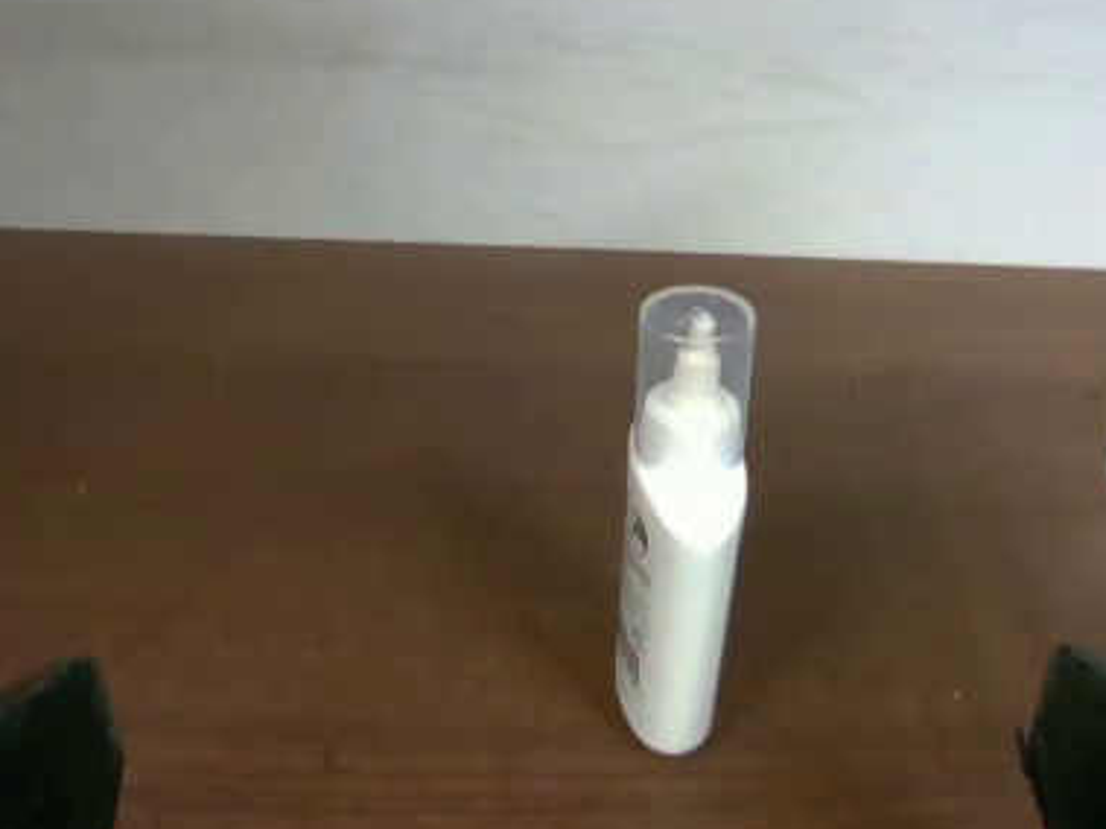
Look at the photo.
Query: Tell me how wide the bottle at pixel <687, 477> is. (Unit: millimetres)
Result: 29 millimetres.
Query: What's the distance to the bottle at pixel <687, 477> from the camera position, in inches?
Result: 9.6 inches.
